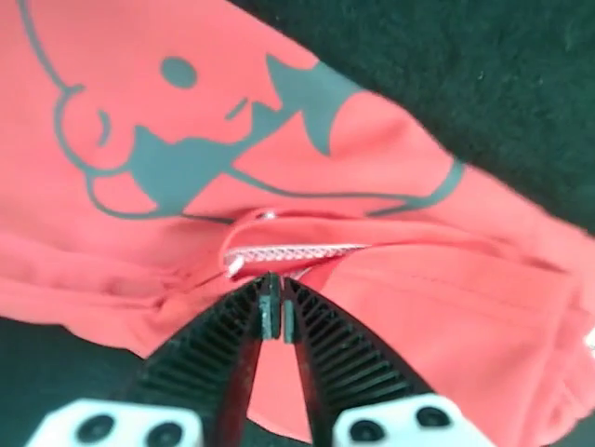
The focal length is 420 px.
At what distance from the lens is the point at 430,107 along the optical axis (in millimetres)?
137

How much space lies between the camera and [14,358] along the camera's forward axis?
161mm

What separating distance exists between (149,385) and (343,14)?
11.4cm

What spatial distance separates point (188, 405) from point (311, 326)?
1.38 inches

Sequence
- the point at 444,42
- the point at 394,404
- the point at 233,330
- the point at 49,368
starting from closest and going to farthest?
the point at 394,404
the point at 233,330
the point at 444,42
the point at 49,368

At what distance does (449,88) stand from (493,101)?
1.5cm

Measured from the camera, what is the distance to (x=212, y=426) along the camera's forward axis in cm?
7.7

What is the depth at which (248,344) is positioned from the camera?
0.339 ft

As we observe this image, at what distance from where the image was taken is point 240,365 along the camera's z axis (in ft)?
0.32

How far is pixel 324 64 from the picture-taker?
13.0 cm

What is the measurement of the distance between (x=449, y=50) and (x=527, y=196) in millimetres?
56

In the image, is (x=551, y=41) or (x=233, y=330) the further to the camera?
(x=551, y=41)

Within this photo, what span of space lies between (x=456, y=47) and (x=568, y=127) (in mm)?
47

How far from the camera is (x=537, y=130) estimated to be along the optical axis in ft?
0.46

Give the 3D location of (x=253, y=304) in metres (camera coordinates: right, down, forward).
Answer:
(-0.011, 0.023, 0.113)

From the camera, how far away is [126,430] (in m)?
0.07

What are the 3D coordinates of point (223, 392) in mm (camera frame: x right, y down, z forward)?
(-14, 35, 84)

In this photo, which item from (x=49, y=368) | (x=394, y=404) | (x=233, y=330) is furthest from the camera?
(x=49, y=368)

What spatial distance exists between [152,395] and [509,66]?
5.37 inches

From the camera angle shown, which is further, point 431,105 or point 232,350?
point 431,105

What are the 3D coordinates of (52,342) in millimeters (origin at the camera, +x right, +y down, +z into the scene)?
(-89, 46, 157)

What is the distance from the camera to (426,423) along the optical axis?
7.6 centimetres
